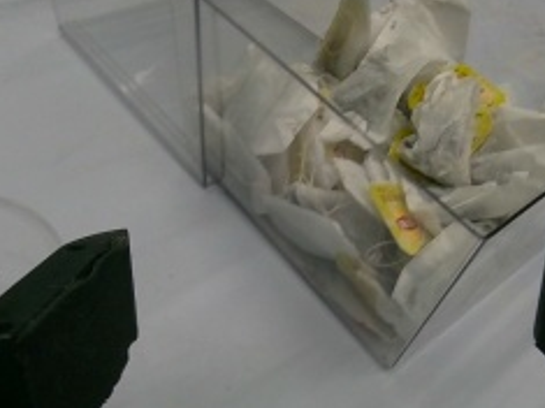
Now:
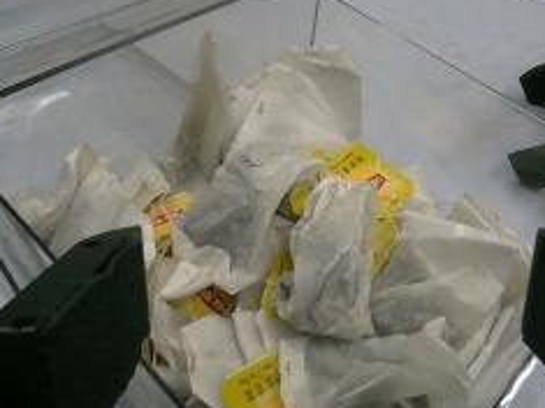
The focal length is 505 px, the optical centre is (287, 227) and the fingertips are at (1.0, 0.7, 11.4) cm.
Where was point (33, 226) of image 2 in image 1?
[214, 96]
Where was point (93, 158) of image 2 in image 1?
[265, 51]
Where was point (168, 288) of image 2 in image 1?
[324, 132]
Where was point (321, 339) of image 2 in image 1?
[431, 182]
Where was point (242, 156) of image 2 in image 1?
[380, 53]
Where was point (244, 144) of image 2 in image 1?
[381, 47]
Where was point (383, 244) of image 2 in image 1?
[481, 132]
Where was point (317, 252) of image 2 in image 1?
[435, 118]
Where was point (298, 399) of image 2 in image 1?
[418, 206]
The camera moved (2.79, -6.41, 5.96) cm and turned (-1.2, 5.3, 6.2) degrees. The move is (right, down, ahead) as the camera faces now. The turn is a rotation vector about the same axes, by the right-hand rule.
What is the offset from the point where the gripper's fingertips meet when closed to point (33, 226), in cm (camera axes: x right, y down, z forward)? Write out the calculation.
Match in image 1: (214, 96)
Lens distortion: small
Corrected for the turn = (214, 96) rotated by (1.2, -5.3, -6.2) degrees = (150, 93)
Parallax in y = 93 - 226 = -133 px
Pixels from centre = 93 - 227 = -134 px
Depth = (focal length * move down - pixels from centre * move ahead) / parallax = (505 * (-6.41) - (-134) * 5.96) / (-133) = (-3237.05 - (-798.64)) / (-133) = -2438.41 / (-133) = 18.3 cm
Right of the camera = (x - centre x) * depth / focal length = (33 - 287) * 18.3 / 505 = -9.2 cm
Down from the camera = (y - centre y) * depth / focal length = (226 - 227) * 18.3 / 505 = 0.0 cm
Offset = (right, down, depth) - fingertips = (-9.2, 0.0, 18.3) - (1.0, 0.7, 11.4) = (-10.2, -0.7, 6.9) cm
Between the fingers? no
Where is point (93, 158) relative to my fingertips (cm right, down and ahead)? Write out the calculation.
Match in image 1: (265, 51)
Lens distortion: small
Corrected for the turn = (265, 51) rotated by (1.2, -5.3, -6.2) degrees = (198, 43)
Parallax in y = 43 - 158 = -115 px
Pixels from centre = 43 - 227 = -184 px
Depth = (focal length * move down - pixels from centre * move ahead) / parallax = (505 * (-6.41) - (-184) * 5.96) / (-115) = (-3237.05 - (-1096.64)) / (-115) = -2140.41 / (-115) = 18.6 cm
Right of the camera = (x - centre x) * depth / focal length = (93 - 287) * 18.6 / 505 = -7.1 cm
Down from the camera = (y - centre y) * depth / focal length = (158 - 227) * 18.6 / 505 = -2.5 cm
Offset = (right, down, depth) - fingertips = (-7.1, -2.5, 18.6) - (1.0, 0.7, 11.4) = (-8.1, -3.2, 7.2) cm
Between the fingers? no
